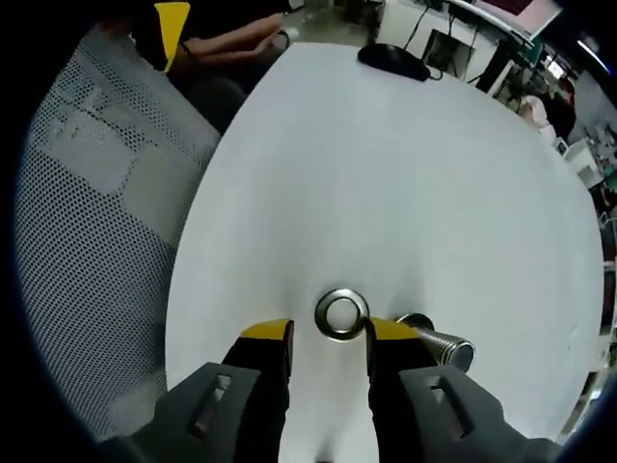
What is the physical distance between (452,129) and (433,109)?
3.7 cm

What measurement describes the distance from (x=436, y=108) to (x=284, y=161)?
209mm

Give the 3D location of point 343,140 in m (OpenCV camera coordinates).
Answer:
(0.022, -0.082, 0.173)

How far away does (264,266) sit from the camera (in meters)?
0.139

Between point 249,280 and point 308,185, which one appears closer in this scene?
point 249,280

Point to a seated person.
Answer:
(241, 39)

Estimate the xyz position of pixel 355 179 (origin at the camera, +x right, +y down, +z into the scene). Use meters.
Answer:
(0.029, -0.041, 0.160)

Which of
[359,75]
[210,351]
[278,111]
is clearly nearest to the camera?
[210,351]

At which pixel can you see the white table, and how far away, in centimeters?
[386,183], 15.9 centimeters

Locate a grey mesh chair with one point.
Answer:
(87, 193)

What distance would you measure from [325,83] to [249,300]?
0.247 meters

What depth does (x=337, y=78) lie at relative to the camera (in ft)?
0.681

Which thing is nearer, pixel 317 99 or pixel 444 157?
pixel 444 157

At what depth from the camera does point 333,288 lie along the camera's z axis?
0.134 meters

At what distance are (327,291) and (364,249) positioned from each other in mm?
40

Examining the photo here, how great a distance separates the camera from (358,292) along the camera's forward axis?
134mm

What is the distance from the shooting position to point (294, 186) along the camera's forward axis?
0.158 m

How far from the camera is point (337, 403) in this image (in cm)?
10.7

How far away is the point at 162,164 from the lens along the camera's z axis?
0.135m

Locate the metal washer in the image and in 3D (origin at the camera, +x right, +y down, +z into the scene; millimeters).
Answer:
[342,313], at (16, 56, 129)

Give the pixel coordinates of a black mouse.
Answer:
(390, 60)

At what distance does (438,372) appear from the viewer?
5.0 cm

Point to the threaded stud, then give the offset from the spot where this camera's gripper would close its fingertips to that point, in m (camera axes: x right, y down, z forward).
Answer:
(439, 344), offset (0.045, -0.001, -0.054)
